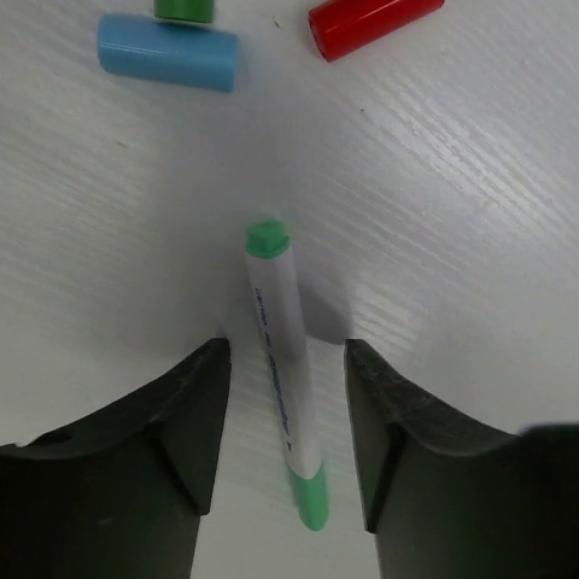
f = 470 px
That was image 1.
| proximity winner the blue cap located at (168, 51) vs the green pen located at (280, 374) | The blue cap |
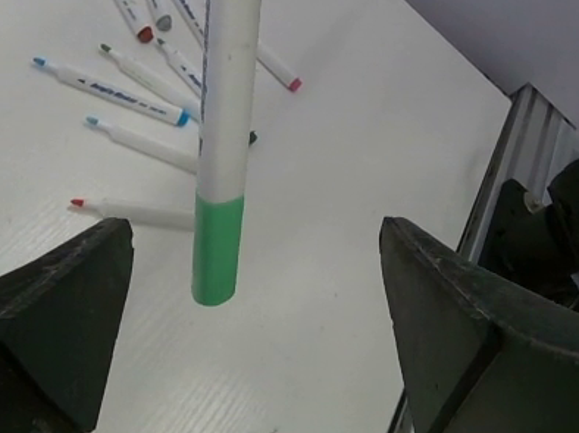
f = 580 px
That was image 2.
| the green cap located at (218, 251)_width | 11 mm |
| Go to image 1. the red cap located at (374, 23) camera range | 106 mm |
